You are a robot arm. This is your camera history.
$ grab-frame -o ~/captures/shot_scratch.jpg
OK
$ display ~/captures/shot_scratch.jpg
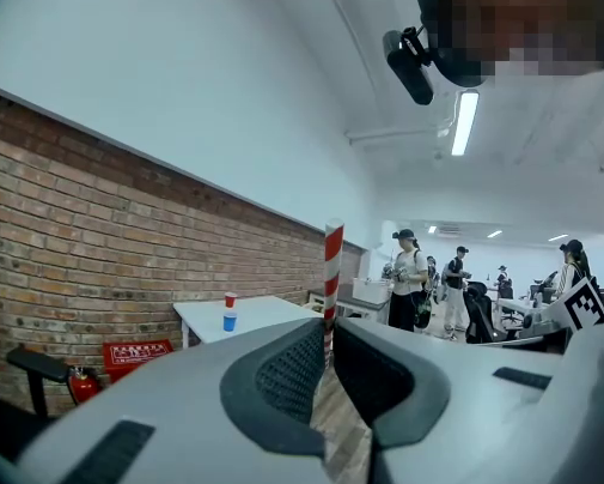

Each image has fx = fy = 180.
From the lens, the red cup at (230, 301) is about 4 ft away.
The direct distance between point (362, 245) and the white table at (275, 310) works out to 8 ft.
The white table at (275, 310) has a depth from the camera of 4 ft.
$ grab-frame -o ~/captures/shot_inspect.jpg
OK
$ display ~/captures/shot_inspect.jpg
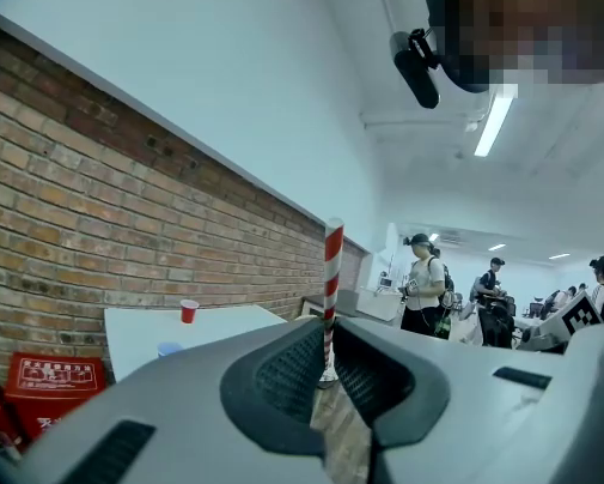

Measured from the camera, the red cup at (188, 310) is 2 ft away.
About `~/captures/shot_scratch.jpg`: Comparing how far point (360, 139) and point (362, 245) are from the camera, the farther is point (362, 245).
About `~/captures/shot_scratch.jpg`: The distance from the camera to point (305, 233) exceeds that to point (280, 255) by 1 ft.
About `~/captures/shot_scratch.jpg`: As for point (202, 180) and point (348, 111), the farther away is point (348, 111).
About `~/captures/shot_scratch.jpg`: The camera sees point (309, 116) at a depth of 5 ft.
